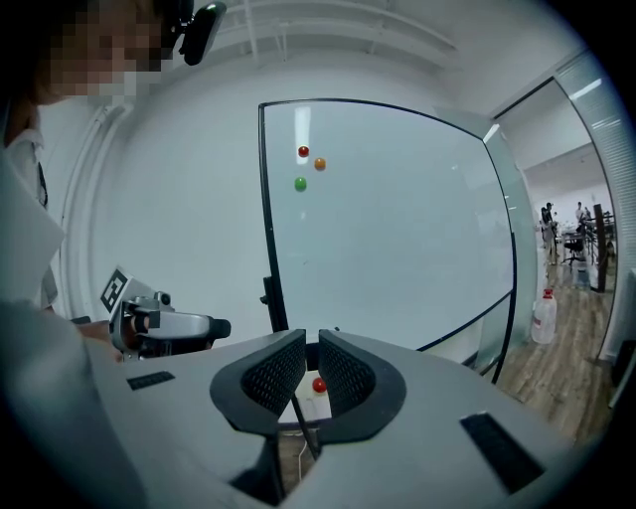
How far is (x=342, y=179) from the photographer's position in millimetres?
376

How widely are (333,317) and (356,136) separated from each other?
528 millimetres

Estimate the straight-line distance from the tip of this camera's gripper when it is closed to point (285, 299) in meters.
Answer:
0.267

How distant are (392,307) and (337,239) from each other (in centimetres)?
24.2

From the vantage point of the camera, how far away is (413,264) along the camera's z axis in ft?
1.261

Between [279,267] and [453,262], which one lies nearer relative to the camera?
[279,267]

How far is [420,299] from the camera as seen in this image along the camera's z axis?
0.383 m

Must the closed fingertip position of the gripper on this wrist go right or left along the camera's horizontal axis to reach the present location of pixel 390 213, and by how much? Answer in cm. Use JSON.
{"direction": "right", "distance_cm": 21.1}

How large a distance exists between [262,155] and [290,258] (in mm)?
301

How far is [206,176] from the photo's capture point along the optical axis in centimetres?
35.5

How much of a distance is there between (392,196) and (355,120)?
0.934ft

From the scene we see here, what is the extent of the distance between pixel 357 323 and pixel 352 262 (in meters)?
0.161

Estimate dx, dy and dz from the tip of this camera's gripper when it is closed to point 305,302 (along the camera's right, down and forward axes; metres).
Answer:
(-0.020, 0.067, 0.253)

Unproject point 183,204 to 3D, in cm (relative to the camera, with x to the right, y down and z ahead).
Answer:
(-39.7, -14.9, 34.9)

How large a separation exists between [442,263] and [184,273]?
78.1cm

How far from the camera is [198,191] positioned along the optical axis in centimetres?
35.3

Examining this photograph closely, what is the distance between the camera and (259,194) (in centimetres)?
36.3

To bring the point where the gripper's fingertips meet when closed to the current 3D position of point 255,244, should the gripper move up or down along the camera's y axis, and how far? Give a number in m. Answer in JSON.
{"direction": "up", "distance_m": 0.078}

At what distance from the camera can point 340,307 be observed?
365mm

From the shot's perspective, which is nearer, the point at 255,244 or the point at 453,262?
the point at 255,244

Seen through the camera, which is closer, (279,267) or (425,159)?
(279,267)

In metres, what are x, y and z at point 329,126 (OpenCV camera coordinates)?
(0.040, -0.391, 0.378)

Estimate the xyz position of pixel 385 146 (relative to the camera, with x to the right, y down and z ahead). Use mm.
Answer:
(217, -340, 390)

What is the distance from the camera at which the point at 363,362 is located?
0.062 metres

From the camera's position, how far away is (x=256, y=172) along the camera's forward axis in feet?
1.192
